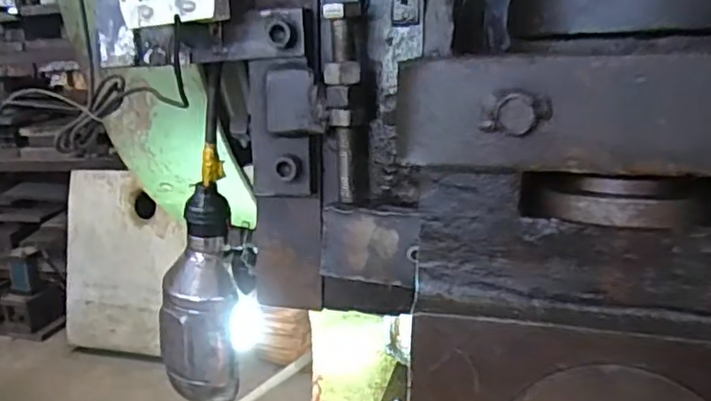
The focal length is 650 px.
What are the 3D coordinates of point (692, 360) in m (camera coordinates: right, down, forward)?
(0.157, 0.075, 0.314)

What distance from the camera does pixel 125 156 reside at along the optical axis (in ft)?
2.204

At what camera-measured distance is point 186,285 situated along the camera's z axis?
526 millimetres

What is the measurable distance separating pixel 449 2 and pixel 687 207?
0.153 metres

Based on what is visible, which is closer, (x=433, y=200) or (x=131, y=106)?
(x=433, y=200)

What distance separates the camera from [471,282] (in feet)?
1.156

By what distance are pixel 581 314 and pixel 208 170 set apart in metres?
0.306

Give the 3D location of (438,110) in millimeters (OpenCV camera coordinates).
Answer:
(40, -44, 326)

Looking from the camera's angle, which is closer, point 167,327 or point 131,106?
point 167,327

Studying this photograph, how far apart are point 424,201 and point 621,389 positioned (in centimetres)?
13.4

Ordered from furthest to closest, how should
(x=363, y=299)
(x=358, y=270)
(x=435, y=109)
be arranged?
(x=363, y=299) > (x=358, y=270) > (x=435, y=109)

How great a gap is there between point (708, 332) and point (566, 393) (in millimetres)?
73

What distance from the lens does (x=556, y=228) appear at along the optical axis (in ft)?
1.108

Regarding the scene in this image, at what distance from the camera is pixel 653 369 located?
320mm

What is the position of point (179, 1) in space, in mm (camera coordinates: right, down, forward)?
(-111, -124, 402)

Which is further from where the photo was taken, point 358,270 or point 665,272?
point 358,270

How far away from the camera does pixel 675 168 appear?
306 mm

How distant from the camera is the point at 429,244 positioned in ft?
1.165

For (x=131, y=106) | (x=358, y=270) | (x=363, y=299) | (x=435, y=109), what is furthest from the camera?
(x=131, y=106)

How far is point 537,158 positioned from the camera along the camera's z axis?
0.319 metres

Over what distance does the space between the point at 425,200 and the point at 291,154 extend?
0.132 meters

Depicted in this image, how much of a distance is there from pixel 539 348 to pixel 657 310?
0.060m

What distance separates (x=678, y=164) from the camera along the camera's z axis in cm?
30.6
